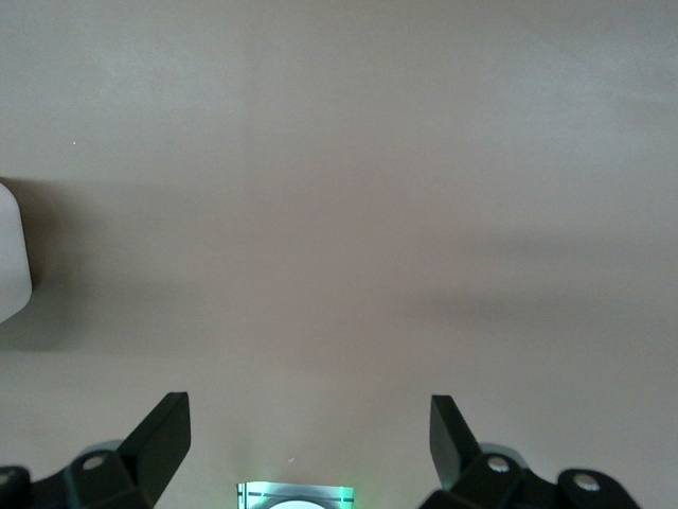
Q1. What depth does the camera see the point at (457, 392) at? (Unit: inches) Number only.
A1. 24.6

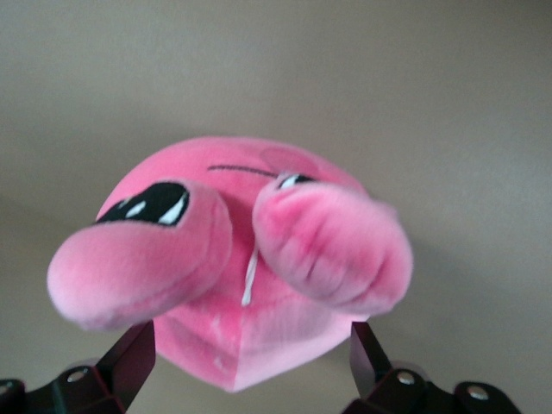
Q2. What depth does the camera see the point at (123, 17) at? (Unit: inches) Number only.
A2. 10.4

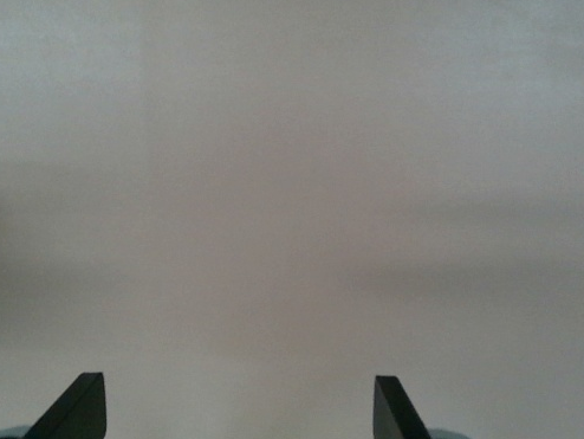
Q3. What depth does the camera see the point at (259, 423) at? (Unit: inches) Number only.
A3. 25.5

